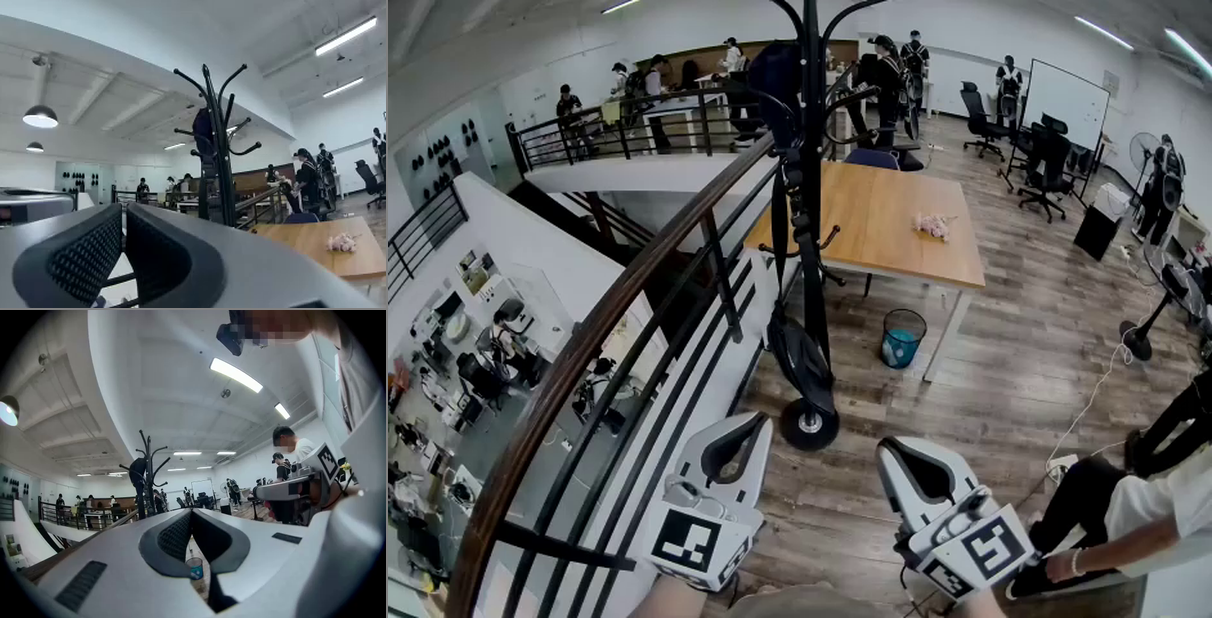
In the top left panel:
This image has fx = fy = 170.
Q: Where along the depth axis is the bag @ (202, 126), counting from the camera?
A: 0.68 m
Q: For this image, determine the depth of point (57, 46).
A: 0.69 m
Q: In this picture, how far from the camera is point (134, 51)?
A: 1.03 m
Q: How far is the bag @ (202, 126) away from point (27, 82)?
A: 3.79 m
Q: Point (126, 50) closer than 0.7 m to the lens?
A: no
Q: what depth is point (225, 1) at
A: 1.94 m
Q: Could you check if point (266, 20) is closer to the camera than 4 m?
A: yes
